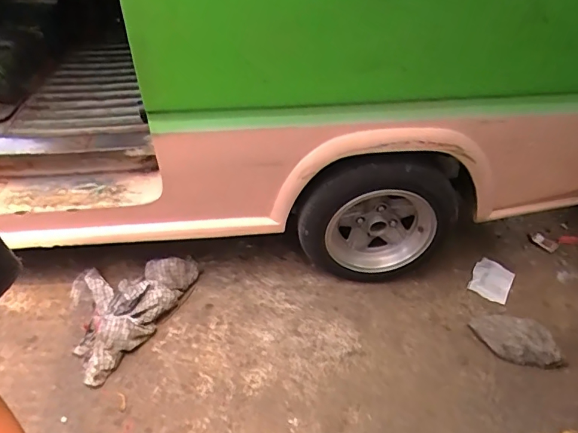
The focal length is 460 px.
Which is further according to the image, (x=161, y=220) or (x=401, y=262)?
(x=401, y=262)

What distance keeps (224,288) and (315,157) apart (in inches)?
23.47

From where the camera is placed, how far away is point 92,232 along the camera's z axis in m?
1.40

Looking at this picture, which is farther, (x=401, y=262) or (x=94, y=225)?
(x=401, y=262)

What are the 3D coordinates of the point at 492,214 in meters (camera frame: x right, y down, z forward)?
(0.658, -0.007, 1.490)

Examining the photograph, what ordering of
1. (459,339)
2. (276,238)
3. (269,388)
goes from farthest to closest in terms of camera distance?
(276,238)
(459,339)
(269,388)

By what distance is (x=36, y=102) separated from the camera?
1642 mm

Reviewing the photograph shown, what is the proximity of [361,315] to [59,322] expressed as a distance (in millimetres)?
971

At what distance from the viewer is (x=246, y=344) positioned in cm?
142.7

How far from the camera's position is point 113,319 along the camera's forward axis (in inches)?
55.46

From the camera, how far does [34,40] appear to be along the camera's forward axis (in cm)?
187.2

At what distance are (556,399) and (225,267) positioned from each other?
1085 millimetres

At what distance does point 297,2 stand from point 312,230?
658mm

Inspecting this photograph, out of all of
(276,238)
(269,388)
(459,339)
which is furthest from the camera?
(276,238)

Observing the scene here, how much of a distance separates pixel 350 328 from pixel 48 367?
90.8cm

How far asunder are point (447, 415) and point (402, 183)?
2.196 ft

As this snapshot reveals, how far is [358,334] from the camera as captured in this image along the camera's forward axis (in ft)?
4.82

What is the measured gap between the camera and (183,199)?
132.3 centimetres

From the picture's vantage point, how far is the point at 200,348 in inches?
55.29

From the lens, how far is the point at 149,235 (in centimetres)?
141.1

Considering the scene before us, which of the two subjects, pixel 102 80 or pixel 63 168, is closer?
pixel 63 168

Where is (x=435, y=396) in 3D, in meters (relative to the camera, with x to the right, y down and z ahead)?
(0.423, 0.521, 1.334)

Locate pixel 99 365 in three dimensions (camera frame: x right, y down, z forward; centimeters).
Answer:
(-54.2, 42.6, 132.2)
